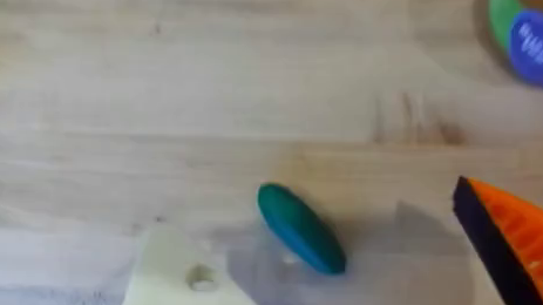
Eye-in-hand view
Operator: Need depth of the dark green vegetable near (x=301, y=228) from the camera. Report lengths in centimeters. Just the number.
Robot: 31.8
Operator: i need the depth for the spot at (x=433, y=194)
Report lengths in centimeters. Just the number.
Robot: 34.6
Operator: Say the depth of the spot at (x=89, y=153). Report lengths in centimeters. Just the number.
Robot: 37.6
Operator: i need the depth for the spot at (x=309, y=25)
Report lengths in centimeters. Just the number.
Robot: 39.3
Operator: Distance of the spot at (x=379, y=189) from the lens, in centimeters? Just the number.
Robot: 35.0
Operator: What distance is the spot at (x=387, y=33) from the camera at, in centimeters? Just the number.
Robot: 38.6
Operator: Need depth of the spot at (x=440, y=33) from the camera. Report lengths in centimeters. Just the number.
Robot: 38.2
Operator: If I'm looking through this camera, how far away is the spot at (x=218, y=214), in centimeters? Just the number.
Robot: 35.4
